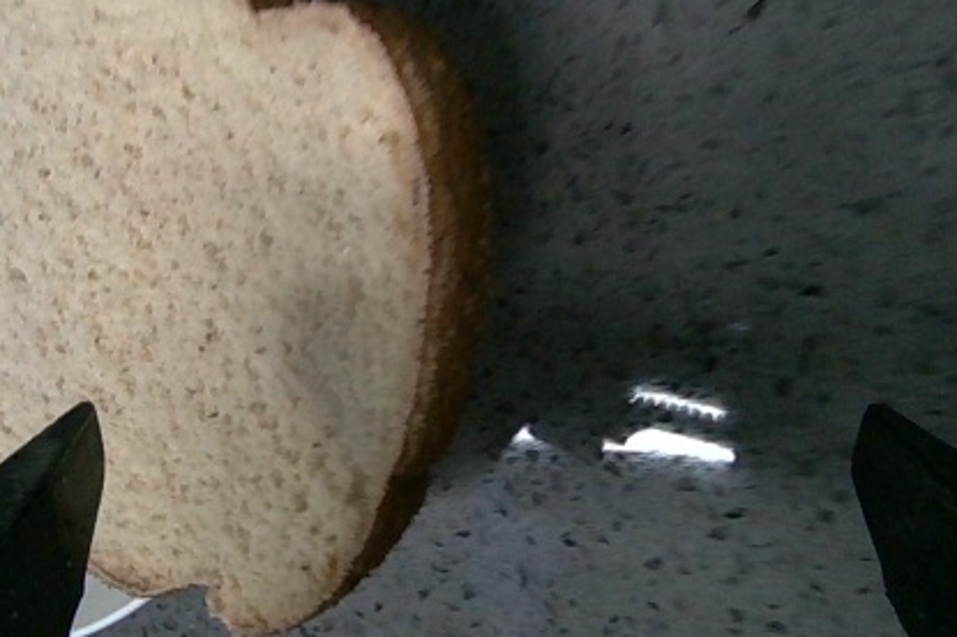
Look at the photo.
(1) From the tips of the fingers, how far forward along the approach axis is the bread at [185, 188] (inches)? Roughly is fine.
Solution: 2 inches in the pointing direction.
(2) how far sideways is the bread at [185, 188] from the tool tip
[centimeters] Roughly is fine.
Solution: 4 centimeters to the left or so.
